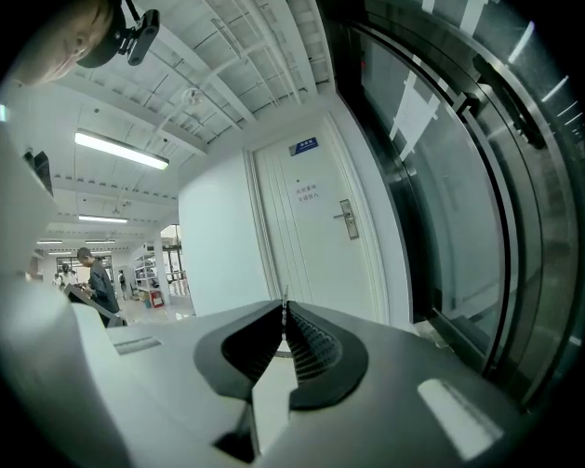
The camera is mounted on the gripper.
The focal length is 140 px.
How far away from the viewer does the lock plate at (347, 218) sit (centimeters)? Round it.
113
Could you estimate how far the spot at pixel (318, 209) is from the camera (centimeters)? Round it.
122
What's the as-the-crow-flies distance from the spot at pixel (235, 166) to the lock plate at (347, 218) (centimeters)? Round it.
136
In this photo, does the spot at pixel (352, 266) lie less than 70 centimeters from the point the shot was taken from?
No.
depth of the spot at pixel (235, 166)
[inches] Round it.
59
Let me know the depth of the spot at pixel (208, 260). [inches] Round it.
65
